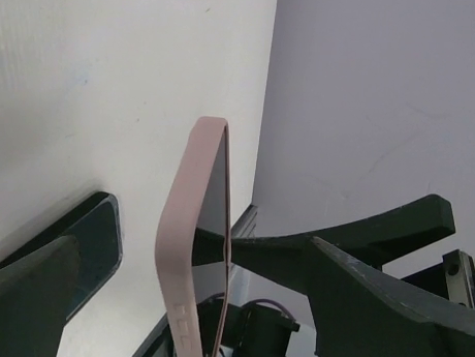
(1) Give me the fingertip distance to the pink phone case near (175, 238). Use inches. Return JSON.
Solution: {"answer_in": 0.9}
